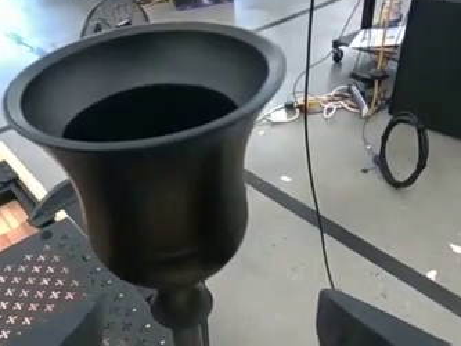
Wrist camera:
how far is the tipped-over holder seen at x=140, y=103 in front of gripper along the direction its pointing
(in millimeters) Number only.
15

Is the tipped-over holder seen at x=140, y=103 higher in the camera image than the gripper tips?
yes

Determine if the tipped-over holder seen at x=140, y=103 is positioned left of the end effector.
yes

